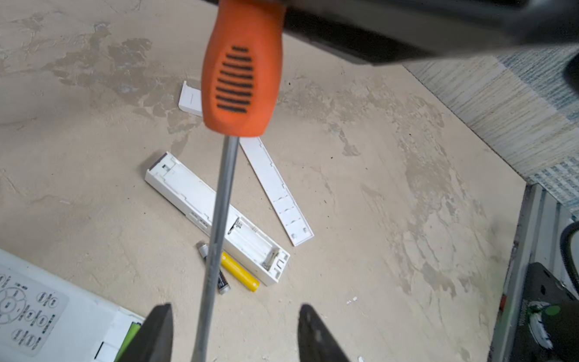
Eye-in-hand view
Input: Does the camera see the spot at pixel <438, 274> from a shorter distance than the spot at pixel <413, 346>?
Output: Nope
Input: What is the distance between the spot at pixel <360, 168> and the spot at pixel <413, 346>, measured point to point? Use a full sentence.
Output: The spot at pixel <413, 346> lies at a distance from the spot at pixel <360, 168> of about 19.6 cm.
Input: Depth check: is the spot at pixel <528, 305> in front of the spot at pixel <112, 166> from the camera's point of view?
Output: Nope
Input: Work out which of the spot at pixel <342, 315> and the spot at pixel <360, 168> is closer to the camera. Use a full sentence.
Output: Of the spot at pixel <360, 168> and the spot at pixel <342, 315>, the one nearer the lens is the spot at pixel <342, 315>.
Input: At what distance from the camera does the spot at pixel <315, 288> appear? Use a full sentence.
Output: The picture puts the spot at pixel <315, 288> at a depth of 31.0 cm.
